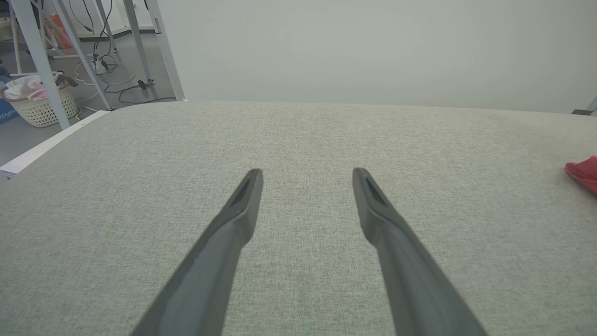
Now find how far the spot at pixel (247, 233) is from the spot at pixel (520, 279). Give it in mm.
213 mm.
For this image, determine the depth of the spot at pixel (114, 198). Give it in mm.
217 mm.
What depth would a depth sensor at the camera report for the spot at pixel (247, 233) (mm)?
82 mm.
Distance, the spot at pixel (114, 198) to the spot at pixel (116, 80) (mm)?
1699 mm.
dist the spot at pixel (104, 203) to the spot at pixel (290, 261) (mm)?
189 mm.
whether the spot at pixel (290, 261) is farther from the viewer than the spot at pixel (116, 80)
No.
